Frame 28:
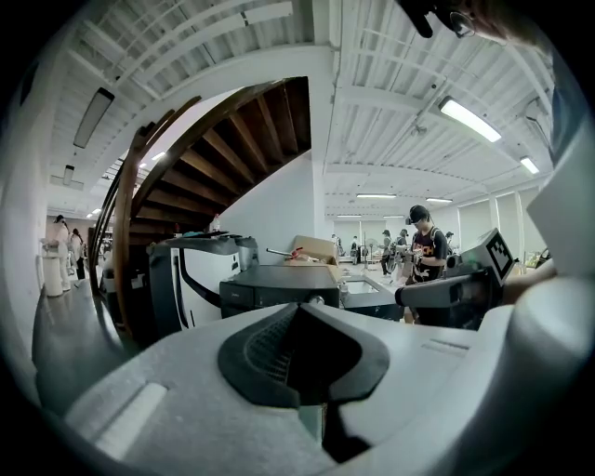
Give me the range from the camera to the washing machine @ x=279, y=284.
The distance between the lens and the washing machine @ x=279, y=284 is 26.3 inches.
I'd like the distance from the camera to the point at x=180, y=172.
The point at x=180, y=172 sits 46.0 inches from the camera.
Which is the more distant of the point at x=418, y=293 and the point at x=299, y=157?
For the point at x=418, y=293 versus the point at x=299, y=157, the deeper object is the point at x=299, y=157.
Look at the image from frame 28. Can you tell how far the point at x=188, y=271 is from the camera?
From the lens, the point at x=188, y=271 is about 31.0 inches away.
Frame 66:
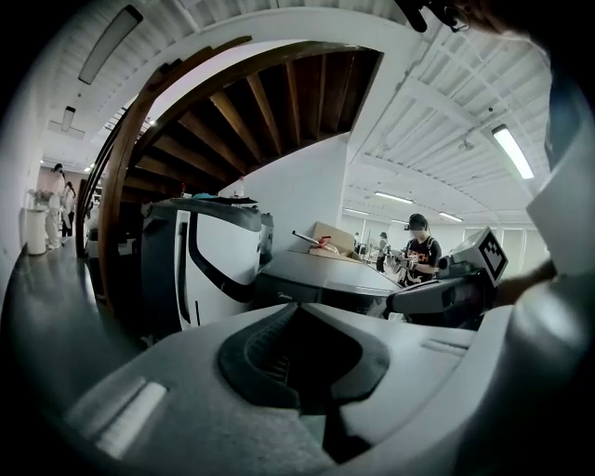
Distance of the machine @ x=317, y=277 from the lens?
As far as I can tell, the machine @ x=317, y=277 is 20.5 inches from the camera.
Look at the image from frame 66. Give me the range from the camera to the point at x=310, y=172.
The point at x=310, y=172 appears at a camera distance of 73.0 inches.
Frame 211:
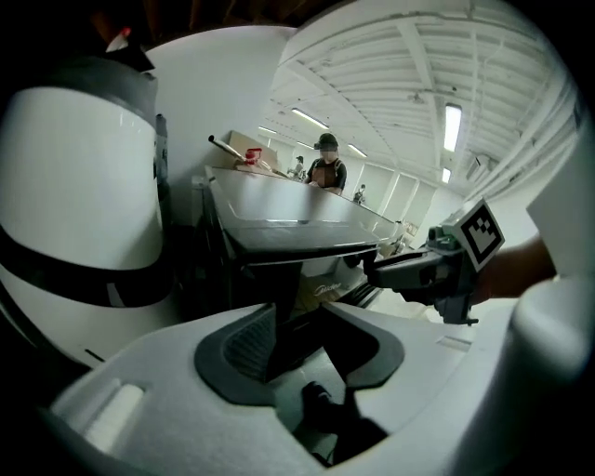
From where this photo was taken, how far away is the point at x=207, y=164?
The depth at the point at x=207, y=164 is 44.3 inches.
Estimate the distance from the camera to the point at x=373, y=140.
The camera sees the point at x=373, y=140 at a depth of 137.5 inches.
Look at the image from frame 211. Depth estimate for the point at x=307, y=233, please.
Relative to the camera, the point at x=307, y=233 sits at a depth of 5.9 inches.
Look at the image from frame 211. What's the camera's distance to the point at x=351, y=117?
Along the camera's viewing axis, the point at x=351, y=117 is 107.5 inches out.
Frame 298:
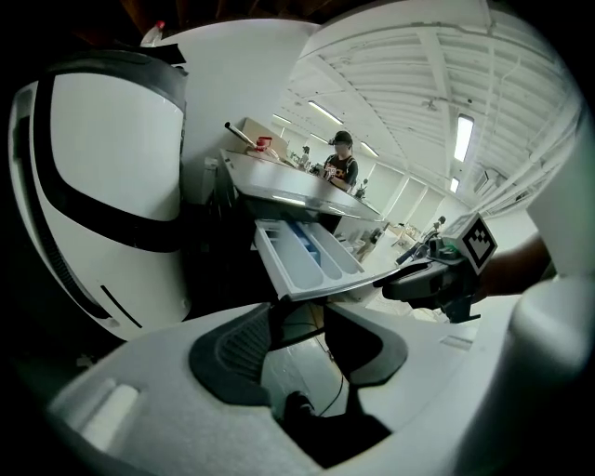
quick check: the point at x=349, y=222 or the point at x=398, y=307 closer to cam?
Between the point at x=349, y=222 and the point at x=398, y=307, the lens is nearest to the point at x=349, y=222.
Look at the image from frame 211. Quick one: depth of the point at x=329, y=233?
The point at x=329, y=233 sits 6.6 inches from the camera.
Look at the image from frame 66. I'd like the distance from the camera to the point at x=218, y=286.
Measured from the camera, the point at x=218, y=286 is 23.7 inches away.
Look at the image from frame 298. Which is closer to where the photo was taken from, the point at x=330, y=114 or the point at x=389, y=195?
Comparing how far the point at x=330, y=114 and the point at x=389, y=195 are from the camera, the nearer is the point at x=330, y=114.
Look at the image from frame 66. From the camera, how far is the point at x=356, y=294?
The point at x=356, y=294 is at a depth of 16.5 inches.
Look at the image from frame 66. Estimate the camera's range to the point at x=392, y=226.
The distance between the lens and the point at x=392, y=226 is 192.5 inches.
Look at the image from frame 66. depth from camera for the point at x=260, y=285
The distance from the camera to the point at x=260, y=285 is 18.0 inches.
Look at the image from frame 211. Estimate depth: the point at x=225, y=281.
The depth of the point at x=225, y=281 is 4.8 inches.
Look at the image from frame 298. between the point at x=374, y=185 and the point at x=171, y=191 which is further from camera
Given the point at x=374, y=185 and the point at x=171, y=191, the farther one from the lens is the point at x=374, y=185.
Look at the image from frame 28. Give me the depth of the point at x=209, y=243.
Along the camera's viewing axis, the point at x=209, y=243 is 35.0 inches out.
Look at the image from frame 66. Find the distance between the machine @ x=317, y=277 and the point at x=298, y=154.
Measured point to point, the machine @ x=317, y=277 and the point at x=298, y=154 are 72.9 inches apart.
